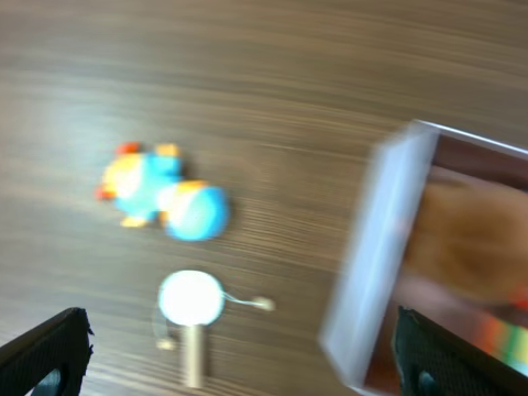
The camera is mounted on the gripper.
the blue-yellow duck toy lateral side = left
the brown plush side-to-side offset (centimetres) = 16.6 to the right
